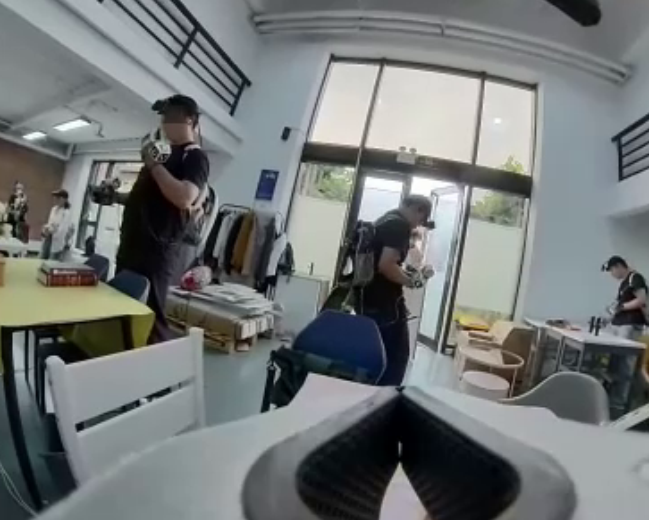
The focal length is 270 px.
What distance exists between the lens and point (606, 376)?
153.7cm

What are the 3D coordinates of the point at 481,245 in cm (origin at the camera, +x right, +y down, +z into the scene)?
(217.7, -20.5, 332.3)

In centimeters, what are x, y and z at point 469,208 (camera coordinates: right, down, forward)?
(201.9, -75.6, 339.3)

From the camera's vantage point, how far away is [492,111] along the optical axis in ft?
10.799

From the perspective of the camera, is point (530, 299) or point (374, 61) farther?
point (374, 61)

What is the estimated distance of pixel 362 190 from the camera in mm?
3851

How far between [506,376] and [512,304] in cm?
140.8

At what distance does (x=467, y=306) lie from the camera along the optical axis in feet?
10.985

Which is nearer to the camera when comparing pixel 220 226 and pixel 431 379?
pixel 431 379

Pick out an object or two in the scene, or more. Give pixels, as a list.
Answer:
- glass wall [428, 165]

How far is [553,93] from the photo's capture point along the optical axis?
2.717 metres

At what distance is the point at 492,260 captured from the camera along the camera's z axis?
3264mm

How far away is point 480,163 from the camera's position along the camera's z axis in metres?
3.336

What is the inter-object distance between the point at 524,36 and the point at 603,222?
2964 mm

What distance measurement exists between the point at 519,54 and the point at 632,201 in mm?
2748

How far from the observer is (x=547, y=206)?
2.747m

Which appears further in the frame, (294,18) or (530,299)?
(294,18)

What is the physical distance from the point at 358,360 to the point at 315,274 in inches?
109.17
